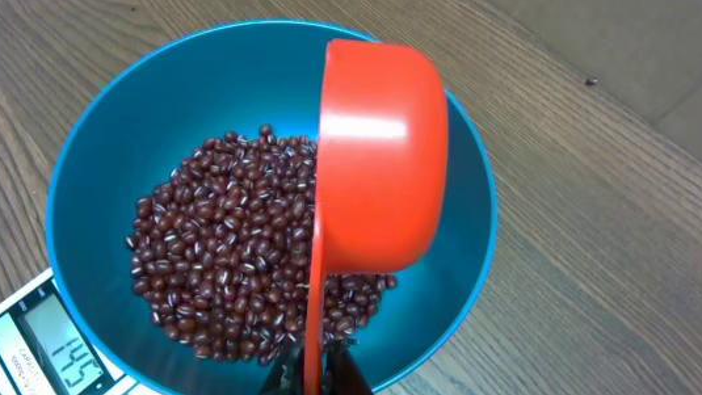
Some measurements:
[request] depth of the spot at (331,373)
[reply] roughly 7.8 centimeters
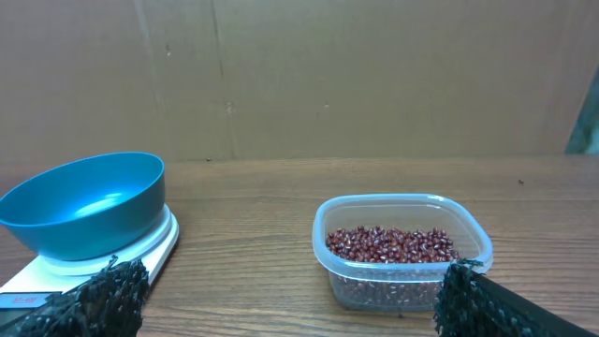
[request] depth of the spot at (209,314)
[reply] roughly 30.3 centimeters
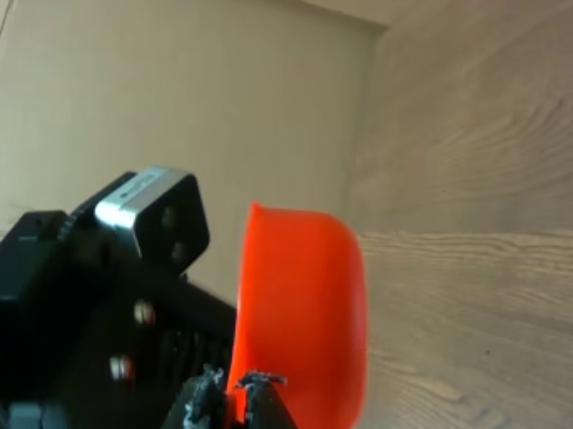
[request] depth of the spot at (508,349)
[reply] roughly 50.1 centimeters
